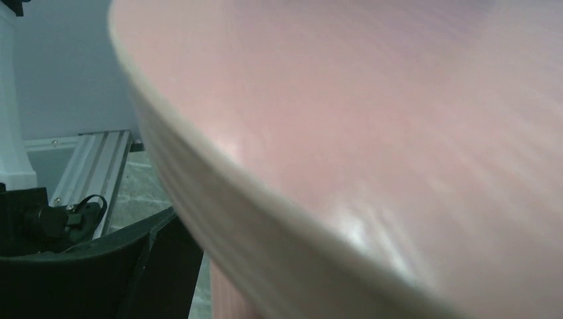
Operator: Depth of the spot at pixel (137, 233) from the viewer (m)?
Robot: 0.086 m.
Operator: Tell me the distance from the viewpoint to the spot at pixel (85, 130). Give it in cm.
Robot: 57.9 cm.
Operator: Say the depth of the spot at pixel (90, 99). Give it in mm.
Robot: 543 mm.
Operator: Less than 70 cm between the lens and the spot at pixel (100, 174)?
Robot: Yes.
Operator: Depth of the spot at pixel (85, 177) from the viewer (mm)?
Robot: 489 mm.
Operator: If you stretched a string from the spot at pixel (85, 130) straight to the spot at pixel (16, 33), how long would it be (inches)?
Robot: 7.6 in.
